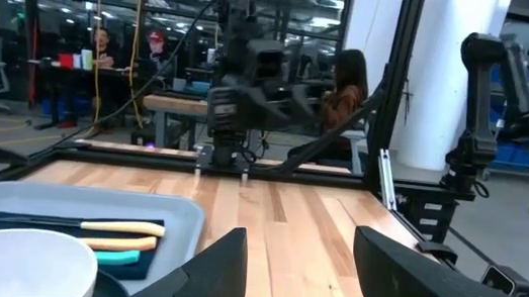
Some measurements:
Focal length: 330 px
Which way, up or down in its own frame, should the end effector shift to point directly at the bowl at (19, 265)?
Move down.
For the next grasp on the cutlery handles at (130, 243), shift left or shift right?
The answer is left.
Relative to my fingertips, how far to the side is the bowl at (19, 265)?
Looks like 9.1 in left.
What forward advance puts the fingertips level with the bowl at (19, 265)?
Roughly 5.6 in ahead of the tips.
